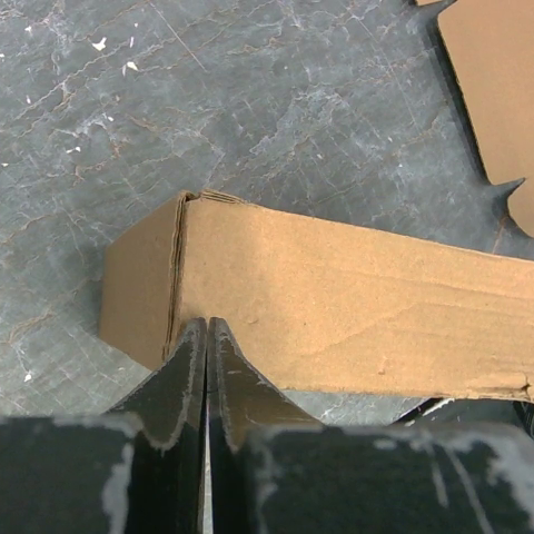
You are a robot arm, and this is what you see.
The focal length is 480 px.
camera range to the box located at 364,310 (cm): 17
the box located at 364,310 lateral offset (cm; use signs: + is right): 6
